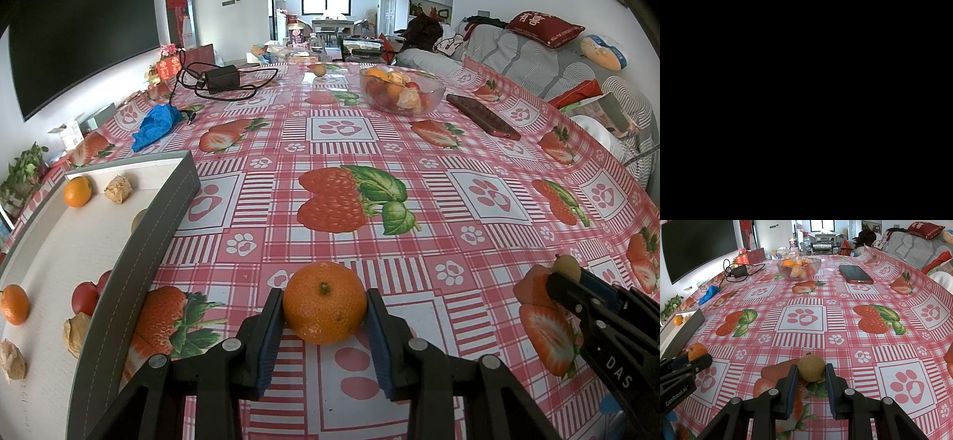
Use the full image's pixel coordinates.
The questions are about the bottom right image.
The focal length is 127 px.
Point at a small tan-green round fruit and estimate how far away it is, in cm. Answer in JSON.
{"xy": [811, 368], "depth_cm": 10.9}
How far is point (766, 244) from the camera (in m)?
3.60
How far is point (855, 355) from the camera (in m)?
0.14
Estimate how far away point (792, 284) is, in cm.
31.0
